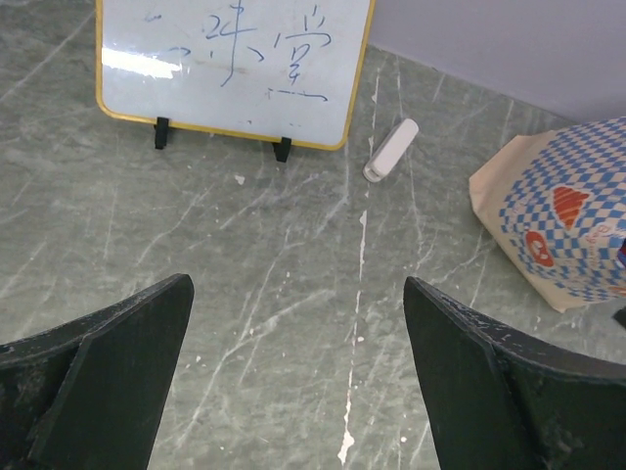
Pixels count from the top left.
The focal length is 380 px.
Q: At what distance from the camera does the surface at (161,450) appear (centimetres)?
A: 40.5
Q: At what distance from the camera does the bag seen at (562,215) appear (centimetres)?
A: 47.9
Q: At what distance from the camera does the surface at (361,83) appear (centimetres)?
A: 58.2
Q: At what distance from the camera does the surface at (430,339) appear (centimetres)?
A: 12.0
